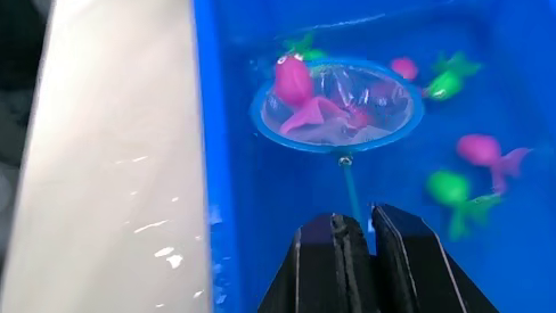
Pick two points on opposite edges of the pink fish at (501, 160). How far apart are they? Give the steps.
True size ≈ 3.0 cm
Opposite edges: (476, 135), (517, 176)
Size in pixels = √((517 - 476)² + (176 - 135)²) = 58 px
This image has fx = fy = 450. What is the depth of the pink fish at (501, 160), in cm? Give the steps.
Distance = focal length × true size / size in pixels = 450 × 3.0 / 58 = 23.3 cm
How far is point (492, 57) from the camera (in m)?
0.278
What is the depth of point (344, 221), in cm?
8.3
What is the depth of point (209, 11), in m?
0.238
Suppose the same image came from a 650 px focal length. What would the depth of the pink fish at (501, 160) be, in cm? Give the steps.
Distance = focal length × true size / size in pixels = 650 × 3.0 / 58 = 33.6 cm
